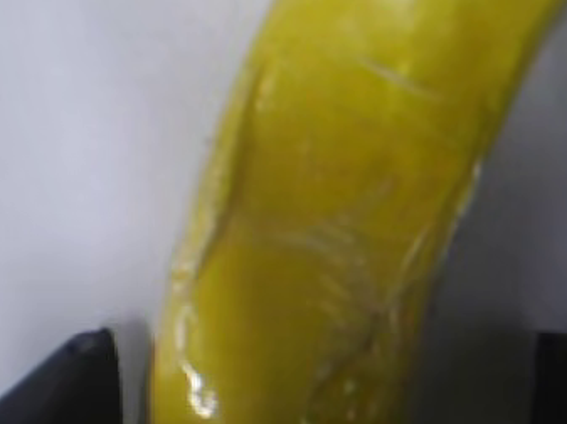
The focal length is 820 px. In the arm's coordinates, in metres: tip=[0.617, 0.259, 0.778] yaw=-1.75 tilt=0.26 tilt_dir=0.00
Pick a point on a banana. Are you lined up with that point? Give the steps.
Banana: at (357, 233)
Where the gripper would land: (325, 398)
Gap right in the picture ≈ 0.004 m
Gap up in the picture ≈ 0.028 m
Picture right, in the arm's axes = (cos(yaw), sin(yaw)) = (cos(-1.75), sin(-1.75)) = (-0.178, -0.984)
Picture up, in the arm's axes = (-sin(yaw), cos(yaw)) = (0.984, -0.178)
Move = gap right * picture right + gap up * picture up = 0.004 * (-0.178, -0.984) + 0.028 * (0.984, -0.178) = (0.027, -0.009) m
Goal = tip + move = (0.617, 0.259) + (0.027, -0.009) = (0.644, 0.250) m
Distance to move = sqrt(0.027^2 + (-0.009)^2) = 0.028 m
Lined up (within 0.02 m)? 0.028 >= 0.02, so no
